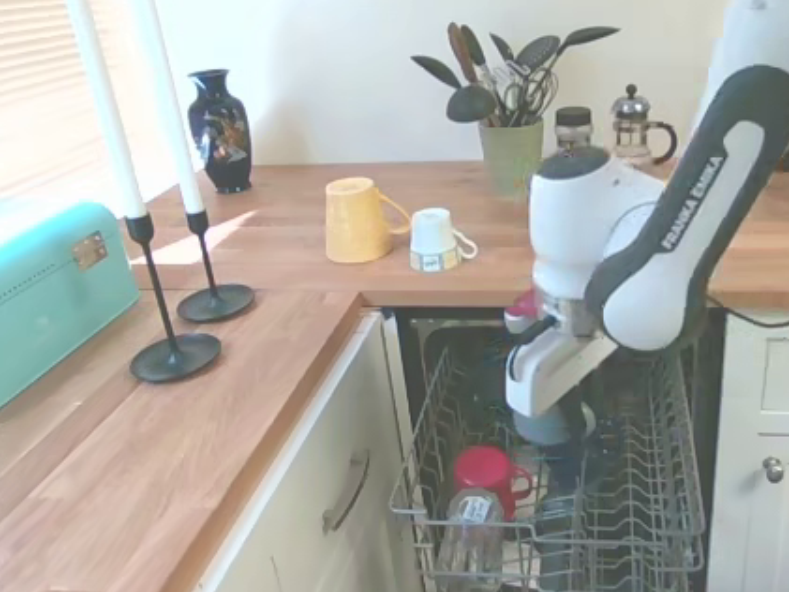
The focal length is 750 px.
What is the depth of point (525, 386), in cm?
74.2
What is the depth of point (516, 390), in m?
0.75
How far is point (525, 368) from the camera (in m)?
0.74
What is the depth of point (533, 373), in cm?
73.6
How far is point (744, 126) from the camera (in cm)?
53.8
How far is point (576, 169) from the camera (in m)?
0.68
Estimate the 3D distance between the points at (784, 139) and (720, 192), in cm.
5.8
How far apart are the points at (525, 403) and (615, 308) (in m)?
0.18
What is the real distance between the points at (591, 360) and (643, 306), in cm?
21.8
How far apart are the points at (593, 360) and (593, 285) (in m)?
0.12
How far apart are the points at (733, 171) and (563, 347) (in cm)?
28.0
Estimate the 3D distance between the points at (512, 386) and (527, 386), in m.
0.02
